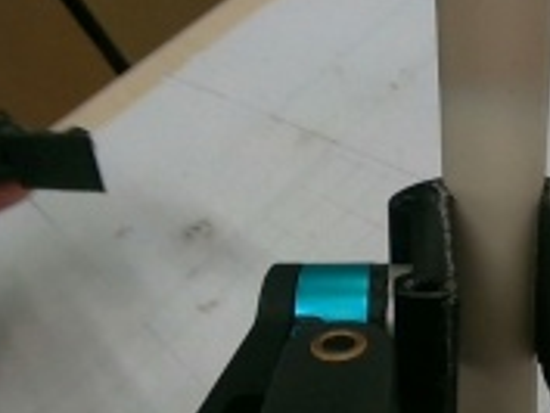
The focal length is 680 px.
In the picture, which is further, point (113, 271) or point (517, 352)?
point (113, 271)

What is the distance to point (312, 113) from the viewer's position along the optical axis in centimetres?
38.1

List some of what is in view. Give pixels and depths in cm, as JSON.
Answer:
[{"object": "long handle", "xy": [498, 76], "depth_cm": 7.7}]

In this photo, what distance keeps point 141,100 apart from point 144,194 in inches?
4.66

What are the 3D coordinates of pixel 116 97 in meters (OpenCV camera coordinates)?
(-0.117, -0.084, 0.559)

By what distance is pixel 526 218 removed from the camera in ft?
0.275

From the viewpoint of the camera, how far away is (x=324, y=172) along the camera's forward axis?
335 mm

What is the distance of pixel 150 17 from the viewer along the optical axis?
1.884 meters

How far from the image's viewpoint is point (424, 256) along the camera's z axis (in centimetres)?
7.6

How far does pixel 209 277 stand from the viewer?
0.319m

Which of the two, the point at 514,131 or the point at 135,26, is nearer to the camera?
the point at 514,131

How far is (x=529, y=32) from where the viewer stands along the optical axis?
7.6 centimetres

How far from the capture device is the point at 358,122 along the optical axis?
353 mm

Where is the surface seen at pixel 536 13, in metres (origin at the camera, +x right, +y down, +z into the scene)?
(0.031, -0.023, 0.076)

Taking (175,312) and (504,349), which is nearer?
(504,349)

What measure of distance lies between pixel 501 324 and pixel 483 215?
0.017 metres

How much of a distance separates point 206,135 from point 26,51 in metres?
1.521
